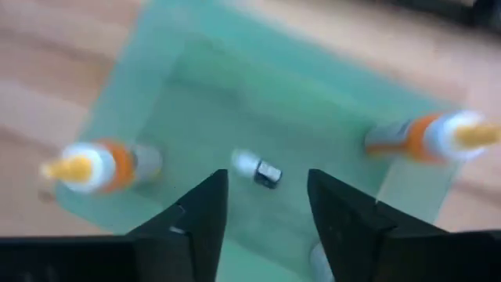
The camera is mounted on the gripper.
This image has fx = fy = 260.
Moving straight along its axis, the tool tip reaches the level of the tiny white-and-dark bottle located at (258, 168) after 5.0 inches.
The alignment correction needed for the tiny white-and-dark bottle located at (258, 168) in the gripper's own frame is 0.1 inches left and 2.2 inches down.
